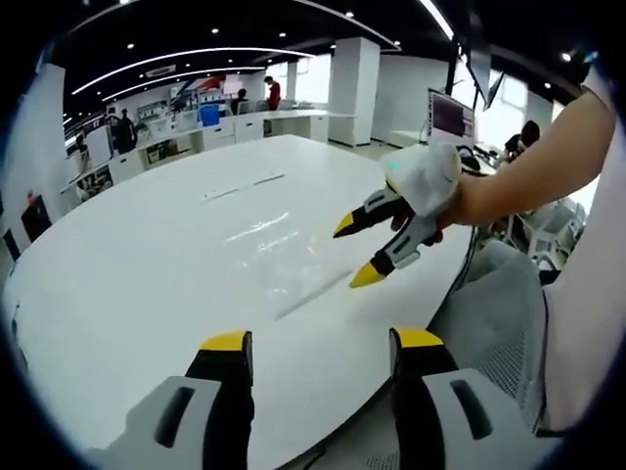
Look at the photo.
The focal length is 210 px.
Please tell me the depth of the spot at (x=484, y=297) as seen from the camera.
8.5 inches
Let me know the depth of the spot at (x=199, y=136).
80.0 inches
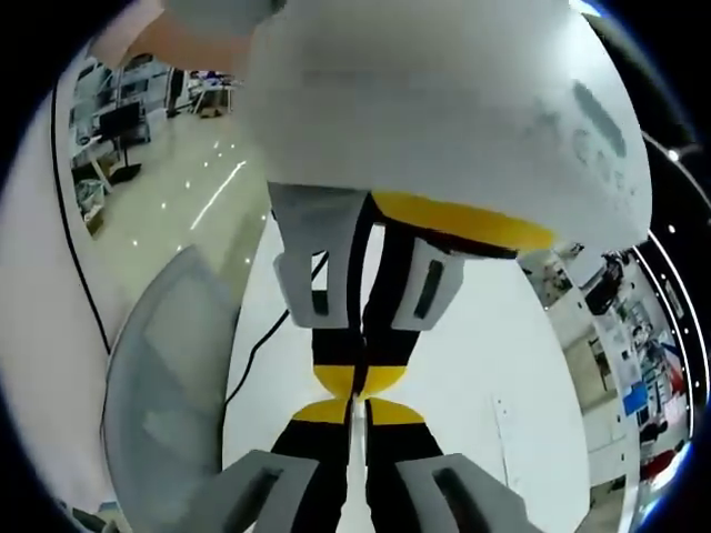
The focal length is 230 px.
Please tell me the depth of the spot at (x=532, y=408) as seen from the camera.
18.5 inches
Let me know the depth of the spot at (x=248, y=156).
106.9 inches
